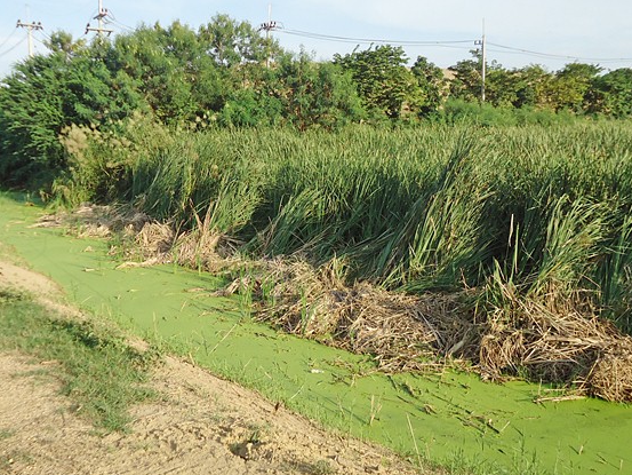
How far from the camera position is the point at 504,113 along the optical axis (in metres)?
23.2

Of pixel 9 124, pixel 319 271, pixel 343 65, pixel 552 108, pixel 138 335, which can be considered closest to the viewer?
pixel 138 335

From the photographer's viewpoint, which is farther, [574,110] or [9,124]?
[574,110]

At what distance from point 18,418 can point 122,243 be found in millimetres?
7372

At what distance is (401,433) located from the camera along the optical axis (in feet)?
15.2

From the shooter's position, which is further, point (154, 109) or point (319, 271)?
point (154, 109)

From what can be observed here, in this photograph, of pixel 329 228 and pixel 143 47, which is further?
pixel 143 47

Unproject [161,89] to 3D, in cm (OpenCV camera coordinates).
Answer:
(-402, -386, 1785)

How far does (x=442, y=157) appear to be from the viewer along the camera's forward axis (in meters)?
8.75

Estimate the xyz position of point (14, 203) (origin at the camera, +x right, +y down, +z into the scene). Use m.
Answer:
(-7.44, -0.85, 17.08)

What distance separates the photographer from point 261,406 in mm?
4628

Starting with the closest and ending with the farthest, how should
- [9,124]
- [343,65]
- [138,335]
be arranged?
[138,335] → [9,124] → [343,65]

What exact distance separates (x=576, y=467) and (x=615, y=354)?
5.70 ft

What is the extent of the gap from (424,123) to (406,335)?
1434 centimetres

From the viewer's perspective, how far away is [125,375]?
15.7 feet

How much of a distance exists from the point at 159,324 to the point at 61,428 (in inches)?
122

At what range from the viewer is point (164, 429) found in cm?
396

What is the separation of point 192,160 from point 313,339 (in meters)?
5.85

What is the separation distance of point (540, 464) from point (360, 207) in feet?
16.6

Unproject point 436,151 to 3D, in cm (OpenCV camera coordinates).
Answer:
(166, -118, 929)

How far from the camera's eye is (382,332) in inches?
258

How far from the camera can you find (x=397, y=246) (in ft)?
25.4

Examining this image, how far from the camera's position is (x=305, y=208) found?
9.40 m
